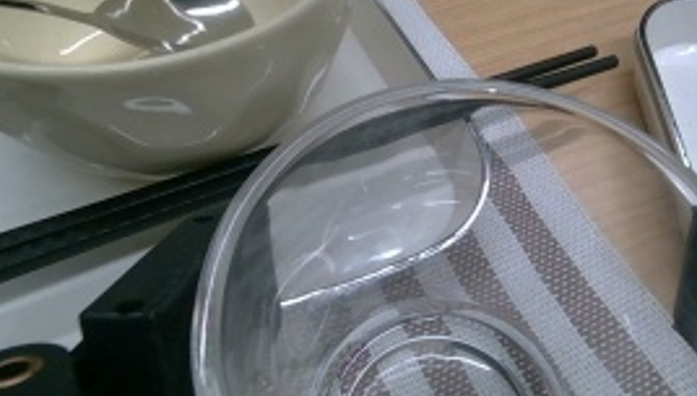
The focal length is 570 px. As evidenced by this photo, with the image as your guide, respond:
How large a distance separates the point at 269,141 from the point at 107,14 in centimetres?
6.6

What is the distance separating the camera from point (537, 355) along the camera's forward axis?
0.446 feet

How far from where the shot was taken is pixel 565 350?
0.137 metres

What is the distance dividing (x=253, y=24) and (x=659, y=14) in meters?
0.150

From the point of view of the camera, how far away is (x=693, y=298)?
0.276 feet

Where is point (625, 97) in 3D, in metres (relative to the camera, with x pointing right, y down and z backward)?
(0.105, -0.038, -0.204)

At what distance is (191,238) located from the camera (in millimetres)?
88

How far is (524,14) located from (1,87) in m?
0.190

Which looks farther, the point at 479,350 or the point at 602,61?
the point at 602,61

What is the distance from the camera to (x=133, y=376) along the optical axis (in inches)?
2.75

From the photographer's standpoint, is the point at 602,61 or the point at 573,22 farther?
the point at 573,22

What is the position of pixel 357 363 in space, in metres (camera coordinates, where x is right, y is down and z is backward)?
(0.003, 0.040, -0.139)

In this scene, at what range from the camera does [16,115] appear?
0.438ft

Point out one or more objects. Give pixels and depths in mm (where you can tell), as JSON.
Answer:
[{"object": "metal spoon", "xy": [113, 11], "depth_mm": 187}, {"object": "clear glass bowl", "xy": [492, 319]}]

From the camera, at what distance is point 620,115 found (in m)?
0.199

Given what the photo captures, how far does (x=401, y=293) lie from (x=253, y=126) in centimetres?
5.8

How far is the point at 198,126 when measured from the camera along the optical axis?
14.1 cm

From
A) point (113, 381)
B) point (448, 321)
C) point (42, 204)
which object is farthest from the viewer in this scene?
point (42, 204)
